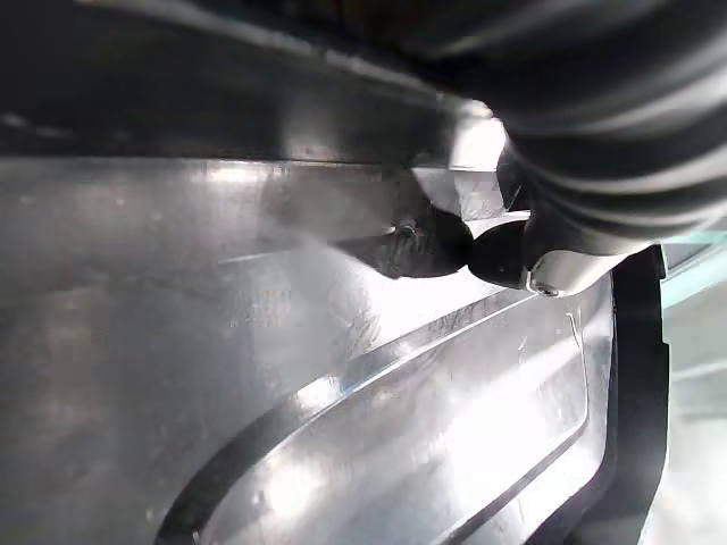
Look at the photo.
### By how much does the camera's distance to pixel x=347, y=388 exceed its distance to pixel x=194, y=262?
Something like 23 millimeters.

### Looking at this photo, what's the depth of pixel x=348, y=427?
The depth is 92 millimeters.

### If you stretched a string from pixel x=194, y=262 straight to pixel x=348, y=427, how long would it be?
Straight line: 57 millimeters.

### what depth is pixel x=392, y=135 at
The depth is 77 millimeters.

